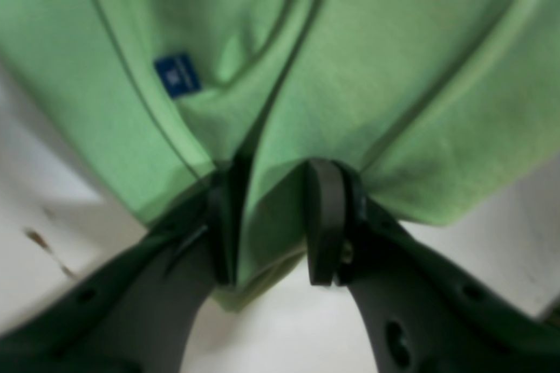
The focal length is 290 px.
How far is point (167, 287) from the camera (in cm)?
7.2
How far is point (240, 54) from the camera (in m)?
0.113
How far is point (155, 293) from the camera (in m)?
0.068
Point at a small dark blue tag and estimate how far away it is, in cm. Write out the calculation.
Position in the image: (178, 74)
Edges: (162, 82), (193, 68)
Size in pixels = sqrt((193 - 162)^2 + (82 - 68)^2) = 34 px
Real size ≈ 1.3 cm
Distance from the camera = focal length * real size / size in pixels = 290 * 1.3 / 34 = 11.1 cm
